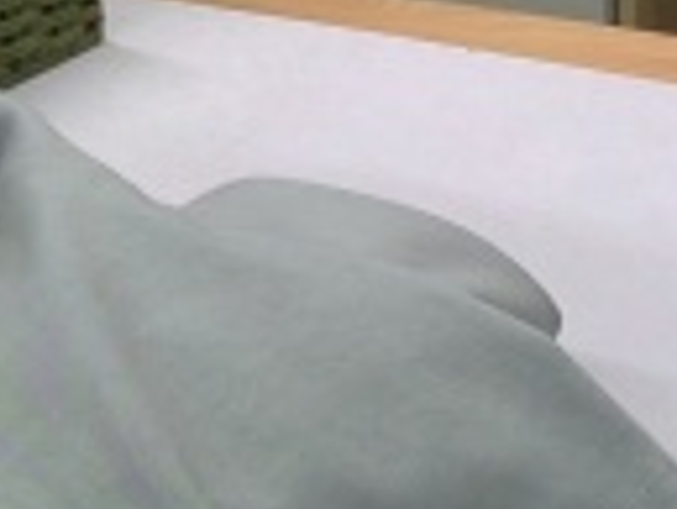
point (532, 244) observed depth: 14 inches.
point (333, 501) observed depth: 8 inches.
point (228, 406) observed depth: 8 inches.
